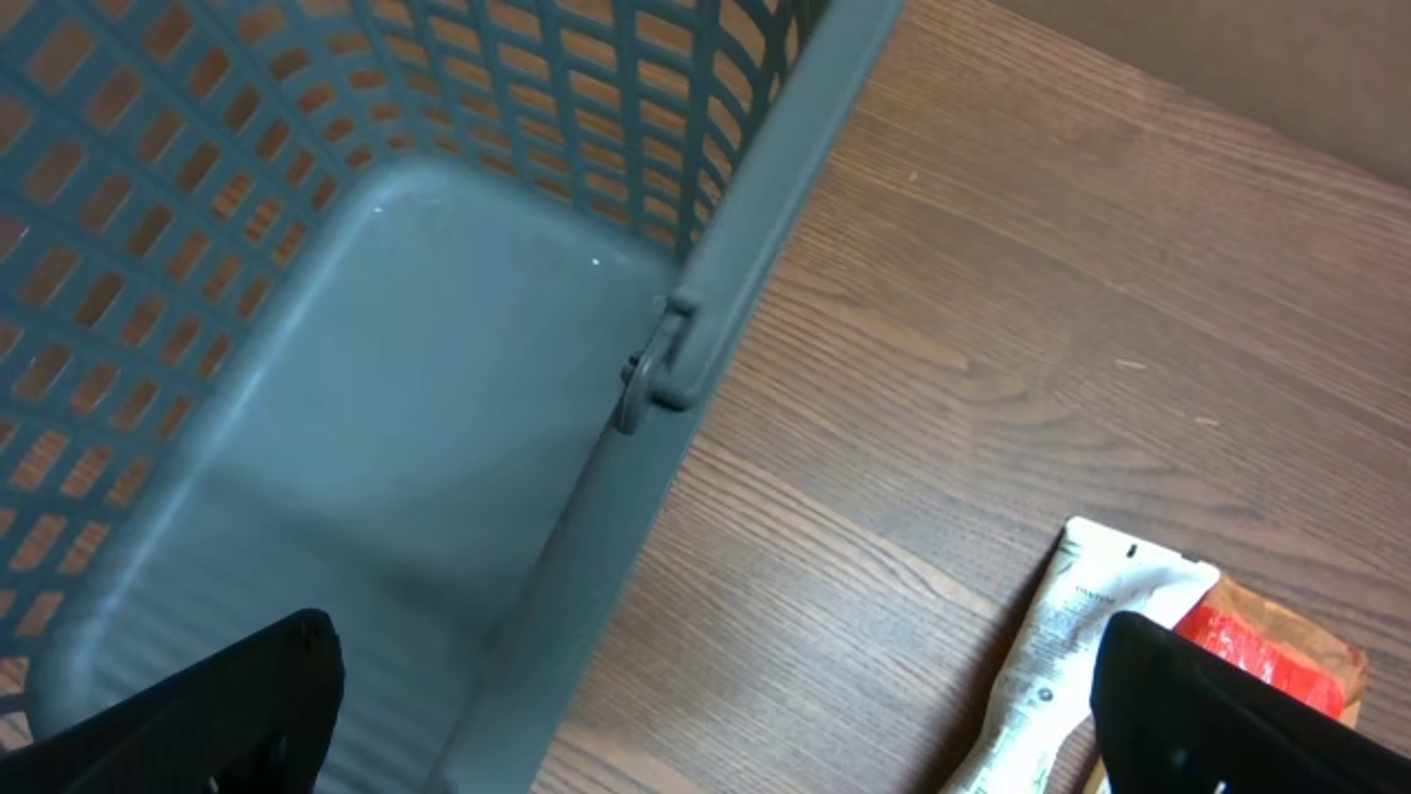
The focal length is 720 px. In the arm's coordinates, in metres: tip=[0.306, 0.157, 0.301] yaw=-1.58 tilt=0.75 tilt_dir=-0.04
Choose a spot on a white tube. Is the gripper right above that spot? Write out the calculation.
White tube: at (1114, 574)
Where the gripper would land: (690, 624)
Error right in the picture ≈ 0.217 m
Error up in the picture ≈ 0.025 m
Picture right, in the arm's axes = (cos(yaw), sin(yaw)) = (cos(-1.58), sin(-1.58)) = (-0.009, -1.000)
Picture up, in the arm's axes = (-sin(yaw), cos(yaw)) = (1.000, -0.009)
Move = error right · picture right + error up · picture up = 0.217 · (-0.009, -1.000) + 0.025 · (1.000, -0.009) = (0.023, -0.217) m
New position = tip + move = (0.306, 0.157) + (0.023, -0.217) = (0.329, -0.060) m
Distance to move = √(0.023² + (-0.217)²) = 0.218 m
Lined up (within 0.02 m)? 0.218 ≥ 0.02, so no
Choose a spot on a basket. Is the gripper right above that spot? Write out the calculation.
Basket: at (393, 221)
Where the gripper would land: (690, 624)
Error right in the picture ≈ -0.179 m
Error up in the picture ≈ 0.226 m
Picture right, in the arm's axes = (cos(yaw), sin(yaw)) = (cos(-1.58), sin(-1.58)) = (-0.009, -1.000)
Picture up, in the arm's axes = (-sin(yaw), cos(yaw)) = (1.000, -0.009)
Move = error right · picture right + error up · picture up = -0.179 · (-0.009, -1.000) + 0.226 · (1.000, -0.009) = (0.228, 0.177) m
New position = tip + move = (0.306, 0.157) + (0.228, 0.177) = (0.534, 0.334) m
Distance to move = √(0.228² + 0.177²) = 0.289 m
Lined up (within 0.02 m)? 0.289 ≥ 0.02, so no
